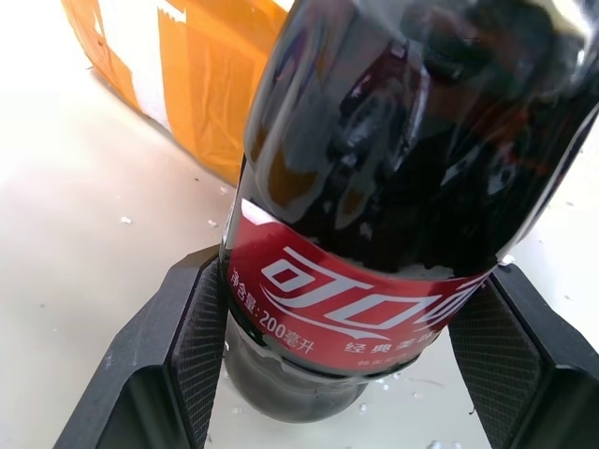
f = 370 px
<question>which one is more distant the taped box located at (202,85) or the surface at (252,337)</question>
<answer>It would be the taped box located at (202,85).</answer>
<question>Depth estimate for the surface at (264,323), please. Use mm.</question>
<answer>Close to 69 millimetres.</answer>
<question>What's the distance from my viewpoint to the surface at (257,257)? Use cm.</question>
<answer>Its depth is about 6.5 centimetres.</answer>
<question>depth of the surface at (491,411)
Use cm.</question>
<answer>It's about 7.1 centimetres away.</answer>
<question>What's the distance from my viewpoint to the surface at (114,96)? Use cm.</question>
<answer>The camera is 20.5 centimetres from the surface at (114,96).</answer>
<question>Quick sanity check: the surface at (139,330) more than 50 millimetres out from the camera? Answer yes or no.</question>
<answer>yes</answer>
